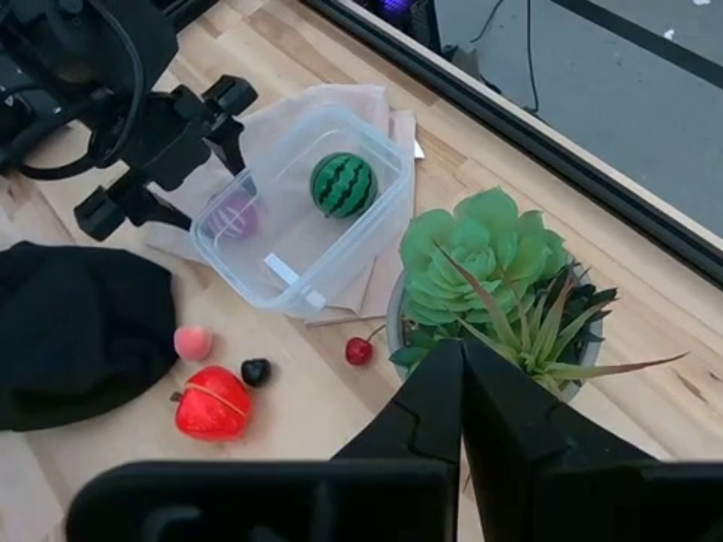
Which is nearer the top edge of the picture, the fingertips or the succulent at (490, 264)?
the succulent at (490, 264)
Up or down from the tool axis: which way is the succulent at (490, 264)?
down
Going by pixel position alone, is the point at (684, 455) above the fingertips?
no
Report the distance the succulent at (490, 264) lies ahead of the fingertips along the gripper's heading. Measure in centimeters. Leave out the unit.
16.7
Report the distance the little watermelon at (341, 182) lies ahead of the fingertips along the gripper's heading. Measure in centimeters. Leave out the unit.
33.6
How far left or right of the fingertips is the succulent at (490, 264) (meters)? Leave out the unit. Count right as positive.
0.029
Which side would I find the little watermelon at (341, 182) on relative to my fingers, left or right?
left
